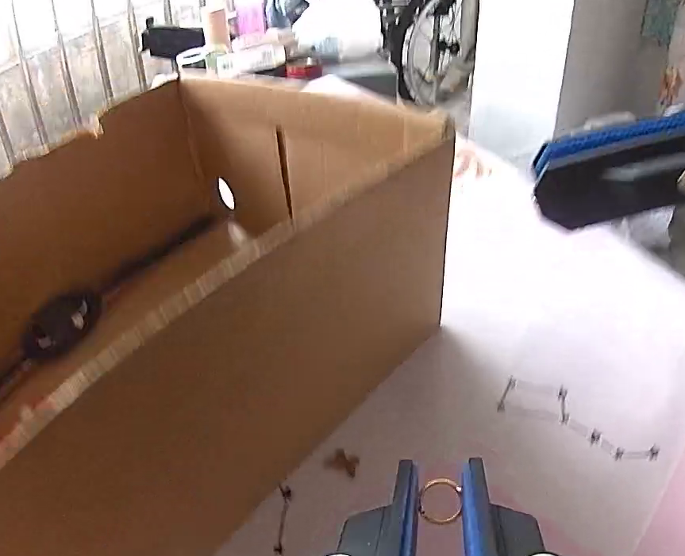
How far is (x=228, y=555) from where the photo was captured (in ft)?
0.556

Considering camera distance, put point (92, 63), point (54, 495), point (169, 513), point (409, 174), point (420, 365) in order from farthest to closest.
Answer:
point (92, 63)
point (420, 365)
point (409, 174)
point (169, 513)
point (54, 495)

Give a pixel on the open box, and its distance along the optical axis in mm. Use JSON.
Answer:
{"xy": [160, 407], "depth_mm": 130}

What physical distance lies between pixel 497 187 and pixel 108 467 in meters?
0.329

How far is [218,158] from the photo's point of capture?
0.319 metres

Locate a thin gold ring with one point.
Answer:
(440,522)

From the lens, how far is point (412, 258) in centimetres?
20.0

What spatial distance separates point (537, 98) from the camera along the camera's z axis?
3.803ft

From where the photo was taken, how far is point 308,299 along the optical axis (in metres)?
0.162

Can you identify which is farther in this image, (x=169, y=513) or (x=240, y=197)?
(x=240, y=197)

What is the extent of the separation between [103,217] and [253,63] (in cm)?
73.7

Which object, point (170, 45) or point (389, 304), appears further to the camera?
point (170, 45)

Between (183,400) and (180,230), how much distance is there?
23.8 cm

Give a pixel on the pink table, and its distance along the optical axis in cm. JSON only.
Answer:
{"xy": [597, 343], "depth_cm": 23.3}

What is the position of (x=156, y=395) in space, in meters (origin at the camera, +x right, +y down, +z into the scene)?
(-0.053, 0.030, 0.128)

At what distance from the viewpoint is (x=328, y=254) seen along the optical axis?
0.525ft

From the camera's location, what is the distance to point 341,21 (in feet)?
3.219

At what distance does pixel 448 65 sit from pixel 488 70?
37.2 cm

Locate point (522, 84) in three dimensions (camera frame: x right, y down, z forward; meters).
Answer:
(0.449, -0.532, 1.171)

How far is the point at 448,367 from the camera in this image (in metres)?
0.232
